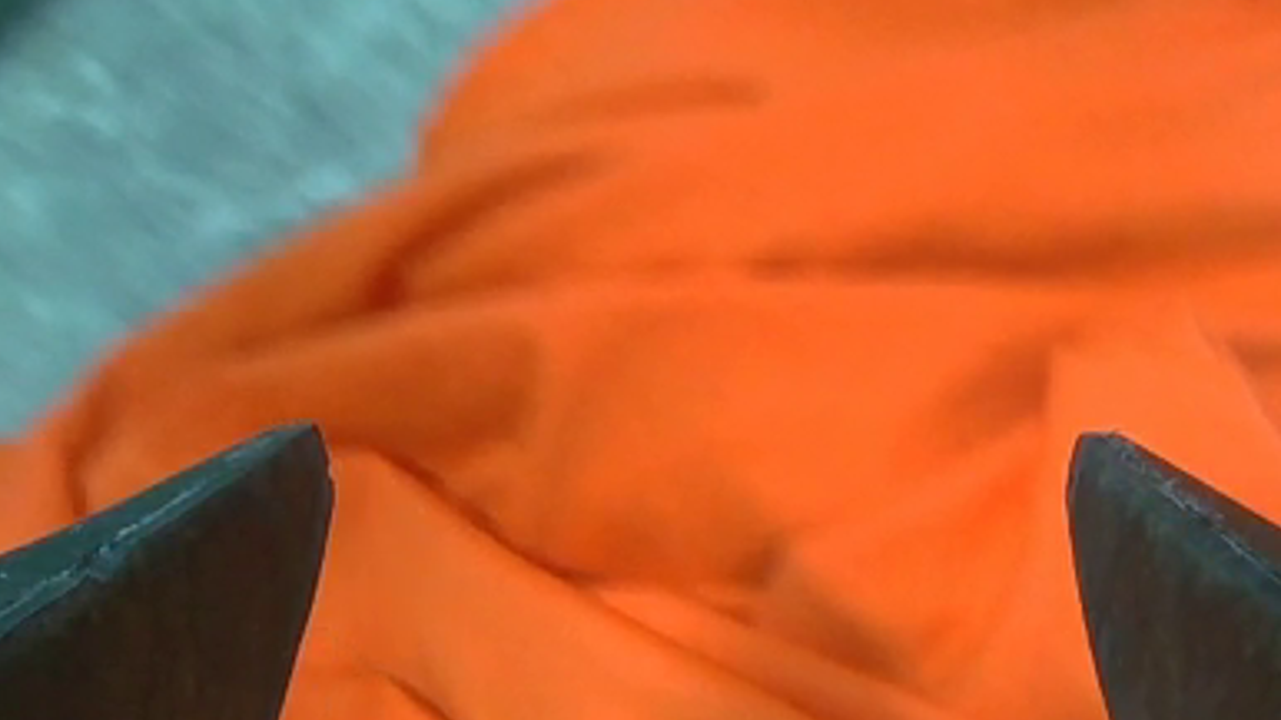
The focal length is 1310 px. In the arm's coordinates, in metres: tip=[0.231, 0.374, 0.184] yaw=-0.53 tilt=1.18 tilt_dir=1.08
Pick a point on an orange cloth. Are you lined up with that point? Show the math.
Orange cloth: pixel (1229, 131)
Where the gripper would land if lowered vertically: (767, 561)
Error right in the image ≈ 0.091 m
Error up in the image ≈ 0.081 m
Image right, in the arm's axes = (cos(yaw), sin(yaw)) = (cos(-0.53), sin(-0.53)) = (0.863, -0.506)
Image up, in the arm's axes = (-sin(yaw), cos(yaw)) = (0.506, 0.863)
Move = error right × image right + error up × image up = 0.091 × (0.863, -0.506) + 0.081 × (0.506, 0.863) = (0.120, 0.024) m
Target = tip + move = (0.231, 0.374) + (0.120, 0.024) = (0.351, 0.398) m
Distance to move = √(0.120² + 0.024²) = 0.122 m
Lined up (within 0.02 m)? 0.122 ≥ 0.02, so no
